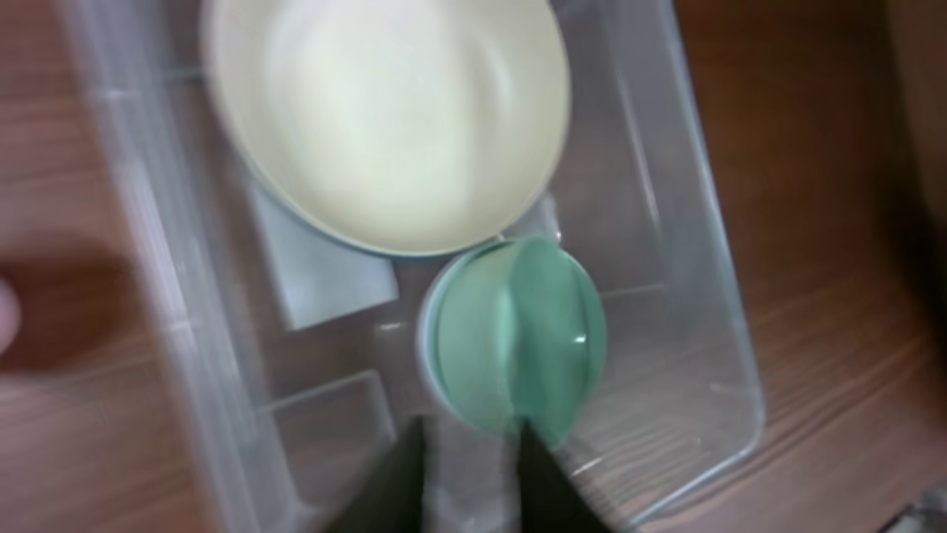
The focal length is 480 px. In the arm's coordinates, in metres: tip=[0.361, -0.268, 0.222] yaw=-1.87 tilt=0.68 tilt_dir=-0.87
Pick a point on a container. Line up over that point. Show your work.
Container: at (156, 253)
Going straight down, the gripper lands at: (327, 353)
Gap right in the image ≈ -0.097 m
Gap up in the image ≈ 0.058 m
Image right, in the arm's axes = (cos(yaw), sin(yaw)) = (cos(-1.87), sin(-1.87)) = (-0.295, -0.956)
Image up, in the arm's axes = (-sin(yaw), cos(yaw)) = (0.956, -0.295)
Move = gap right × image right + gap up × image up = -0.097 × (-0.295, -0.956) + 0.058 × (0.956, -0.295) = (0.084, 0.076) m
New position = tip + move = (0.361, -0.268) + (0.084, 0.076) = (0.445, -0.192) m
Length of the move = √(0.084² + 0.076²) = 0.113 m
Already lined up (within 0.02 m)? 0.113 ≥ 0.02, so no
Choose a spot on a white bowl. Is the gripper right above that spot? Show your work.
White bowl: at (391, 120)
Going straight down, the gripper lands at: (327, 353)
Gap right in the image ≈ 0.029 m
Gap up in the image ≈ 0.149 m
Image right, in the arm's axes = (cos(yaw), sin(yaw)) = (cos(-1.87), sin(-1.87)) = (-0.295, -0.956)
Image up, in the arm's axes = (-sin(yaw), cos(yaw)) = (0.956, -0.295)
Move = gap right × image right + gap up × image up = 0.029 × (-0.295, -0.956) + 0.149 × (0.956, -0.295) = (0.134, -0.072) m
New position = tip + move = (0.361, -0.268) + (0.134, -0.072) = (0.495, -0.340) m
Length of the move = √(0.134² + (-0.072)²) = 0.152 m
Lined up (within 0.02 m)? 0.152 ≥ 0.02, so no
